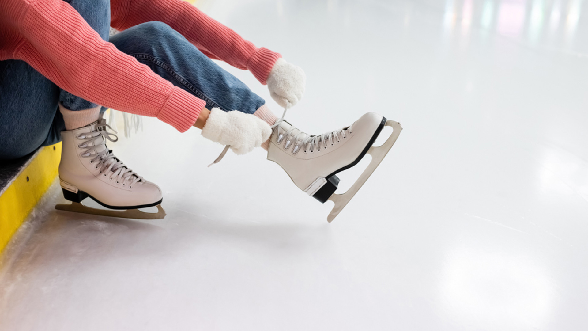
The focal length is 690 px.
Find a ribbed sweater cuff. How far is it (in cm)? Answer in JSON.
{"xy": [181, 109], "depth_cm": 129.6}
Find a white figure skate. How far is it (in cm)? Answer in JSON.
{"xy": [330, 156], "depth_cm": 148.1}
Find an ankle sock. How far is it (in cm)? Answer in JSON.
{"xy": [267, 119], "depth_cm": 148.9}
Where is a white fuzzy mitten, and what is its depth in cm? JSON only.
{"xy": [236, 130], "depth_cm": 134.3}
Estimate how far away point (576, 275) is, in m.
1.413
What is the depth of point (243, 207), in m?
1.616
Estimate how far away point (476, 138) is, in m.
2.006
